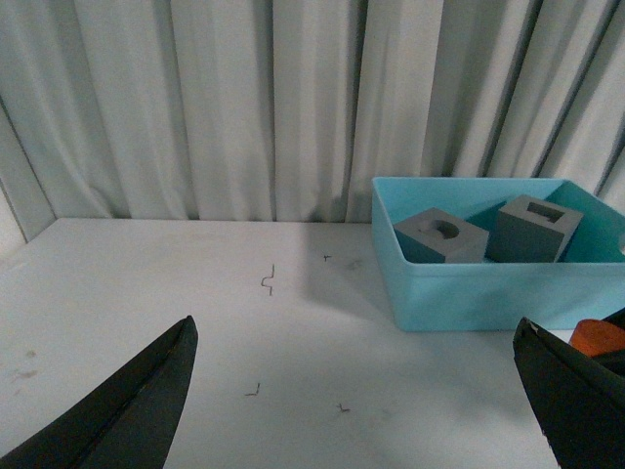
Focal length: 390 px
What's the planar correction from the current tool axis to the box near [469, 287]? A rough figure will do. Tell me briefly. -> The gripper should go 0.16 meters right and 0.19 meters down.
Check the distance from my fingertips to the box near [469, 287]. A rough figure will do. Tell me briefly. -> Distance from the fingertips to the box near [469, 287]: 0.36 meters.
